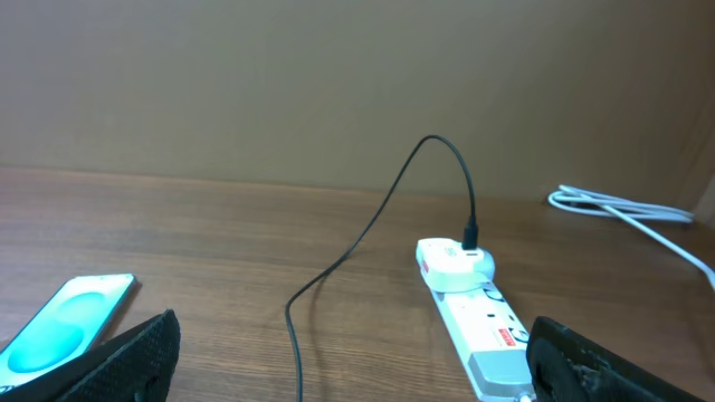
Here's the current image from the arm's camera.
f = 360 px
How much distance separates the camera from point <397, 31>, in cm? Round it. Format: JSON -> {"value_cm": 54}
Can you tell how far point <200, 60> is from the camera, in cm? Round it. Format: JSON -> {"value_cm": 58}
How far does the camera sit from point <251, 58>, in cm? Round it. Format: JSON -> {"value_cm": 57}
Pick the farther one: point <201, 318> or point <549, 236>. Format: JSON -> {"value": "point <549, 236>"}
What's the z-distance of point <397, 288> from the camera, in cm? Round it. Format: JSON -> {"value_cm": 41}
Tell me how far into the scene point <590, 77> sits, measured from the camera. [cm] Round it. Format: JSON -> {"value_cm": 55}
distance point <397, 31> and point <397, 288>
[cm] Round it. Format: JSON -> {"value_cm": 38}
